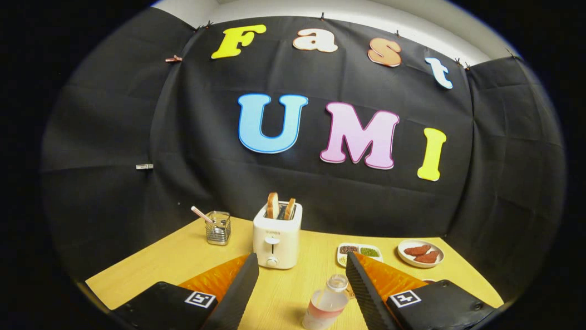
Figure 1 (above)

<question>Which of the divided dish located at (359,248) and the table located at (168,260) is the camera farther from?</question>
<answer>Of the two, the divided dish located at (359,248) and the table located at (168,260), the farther is the divided dish.</answer>
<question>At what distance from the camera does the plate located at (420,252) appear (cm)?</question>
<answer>The plate located at (420,252) is at a depth of 46.7 cm.</answer>
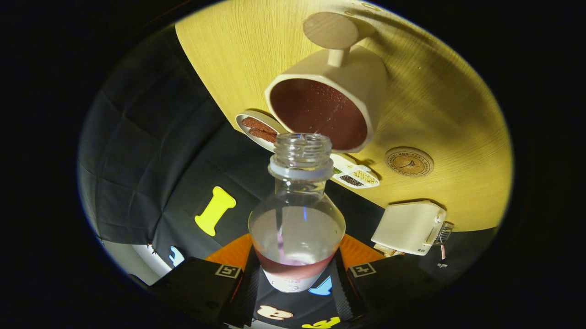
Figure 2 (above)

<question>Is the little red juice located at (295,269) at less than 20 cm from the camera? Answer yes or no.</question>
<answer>yes</answer>
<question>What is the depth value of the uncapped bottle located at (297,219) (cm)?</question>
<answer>Measured from the camera, the uncapped bottle located at (297,219) is 8.3 cm away.</answer>
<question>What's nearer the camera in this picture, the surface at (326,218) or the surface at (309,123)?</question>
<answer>When the surface at (326,218) and the surface at (309,123) are compared by distance to the camera, the closer is the surface at (326,218).</answer>
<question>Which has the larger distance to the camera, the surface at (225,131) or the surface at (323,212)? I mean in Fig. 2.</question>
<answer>Of the surface at (225,131) and the surface at (323,212), the one with the larger depth is the surface at (225,131).</answer>
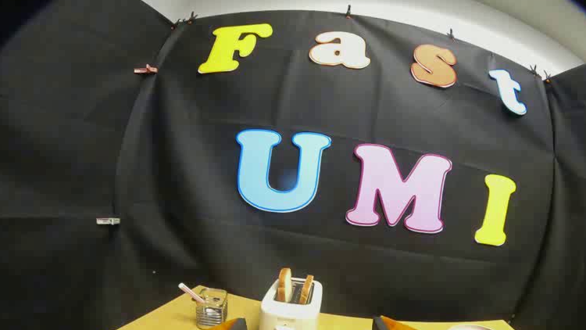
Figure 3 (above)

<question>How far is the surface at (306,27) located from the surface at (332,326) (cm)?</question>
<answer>The distance of the surface at (306,27) from the surface at (332,326) is about 131.5 cm.</answer>
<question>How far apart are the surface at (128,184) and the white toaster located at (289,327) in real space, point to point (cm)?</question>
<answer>The straight-line distance between the surface at (128,184) and the white toaster located at (289,327) is 82.0 cm.</answer>
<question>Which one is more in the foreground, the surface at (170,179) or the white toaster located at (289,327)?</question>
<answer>Comparing the surface at (170,179) and the white toaster located at (289,327), the smaller distance from the camera belongs to the white toaster located at (289,327).</answer>
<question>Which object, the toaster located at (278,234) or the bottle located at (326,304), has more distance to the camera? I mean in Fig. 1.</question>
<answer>Measured from the camera, the farther of the toaster located at (278,234) and the bottle located at (326,304) is the toaster.</answer>
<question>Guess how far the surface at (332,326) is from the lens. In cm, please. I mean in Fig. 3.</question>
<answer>The camera sees the surface at (332,326) at a depth of 57.0 cm.</answer>
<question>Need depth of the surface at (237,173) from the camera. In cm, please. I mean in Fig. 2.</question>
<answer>The surface at (237,173) appears at a camera distance of 72.0 cm.</answer>
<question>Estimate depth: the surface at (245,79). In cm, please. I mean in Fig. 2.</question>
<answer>Measured from the camera, the surface at (245,79) is 24.5 cm away.</answer>
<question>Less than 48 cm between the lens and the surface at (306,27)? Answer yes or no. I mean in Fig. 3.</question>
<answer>no</answer>
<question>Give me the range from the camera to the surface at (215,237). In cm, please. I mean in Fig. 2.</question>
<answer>The surface at (215,237) has a depth from the camera of 64.1 cm.</answer>
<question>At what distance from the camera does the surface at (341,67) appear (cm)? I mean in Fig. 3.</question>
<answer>From the lens, the surface at (341,67) is about 92.9 cm away.</answer>
